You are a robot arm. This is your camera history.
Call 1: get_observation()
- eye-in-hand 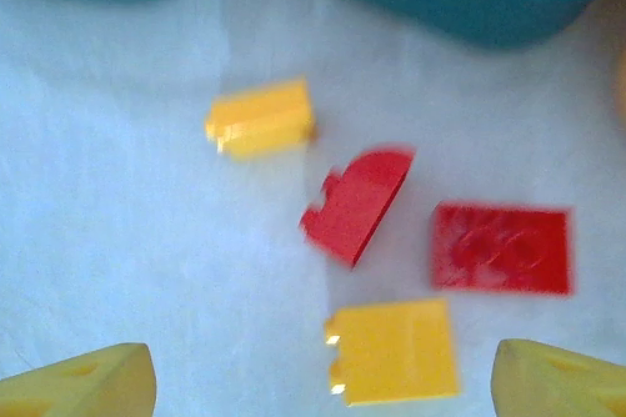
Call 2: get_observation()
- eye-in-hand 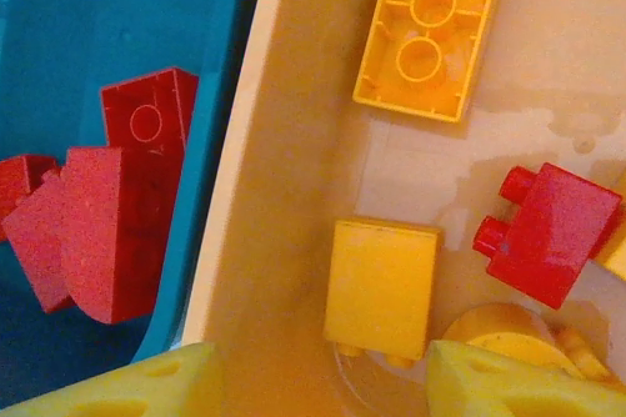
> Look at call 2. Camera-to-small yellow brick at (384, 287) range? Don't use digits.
fifteen centimetres
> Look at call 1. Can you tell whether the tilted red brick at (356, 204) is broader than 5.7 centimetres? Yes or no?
no
